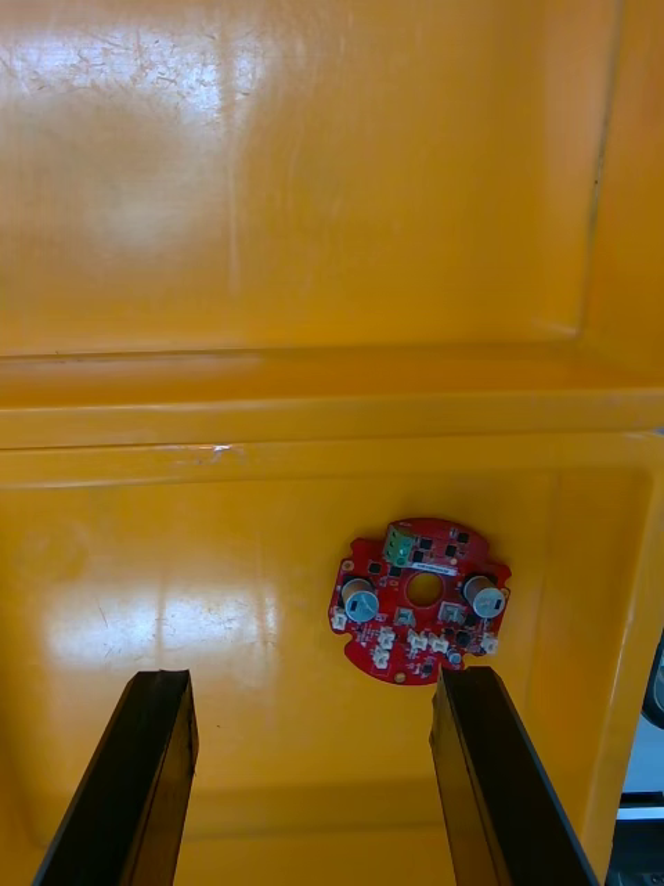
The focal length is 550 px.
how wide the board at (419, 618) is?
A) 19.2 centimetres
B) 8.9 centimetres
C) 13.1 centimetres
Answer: B) 8.9 centimetres
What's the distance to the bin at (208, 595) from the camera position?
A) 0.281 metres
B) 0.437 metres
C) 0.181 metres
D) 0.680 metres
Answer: A) 0.281 metres
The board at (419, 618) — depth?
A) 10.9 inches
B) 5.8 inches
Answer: A) 10.9 inches
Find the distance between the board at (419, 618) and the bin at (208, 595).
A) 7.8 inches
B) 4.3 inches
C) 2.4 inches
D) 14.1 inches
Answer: B) 4.3 inches
